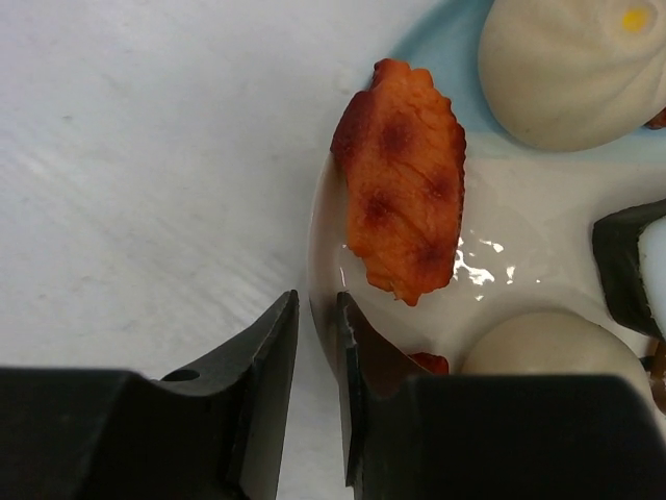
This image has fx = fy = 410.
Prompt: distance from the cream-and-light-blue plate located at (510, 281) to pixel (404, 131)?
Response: Estimated: 6.8 centimetres.

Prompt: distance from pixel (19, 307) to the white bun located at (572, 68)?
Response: Estimated: 20.7 centimetres.

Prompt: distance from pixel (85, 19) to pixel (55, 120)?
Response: Estimated: 3.7 centimetres.

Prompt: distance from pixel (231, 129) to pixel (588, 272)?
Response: Estimated: 13.8 centimetres.

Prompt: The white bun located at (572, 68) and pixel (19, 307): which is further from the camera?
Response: The more distant is pixel (19, 307).

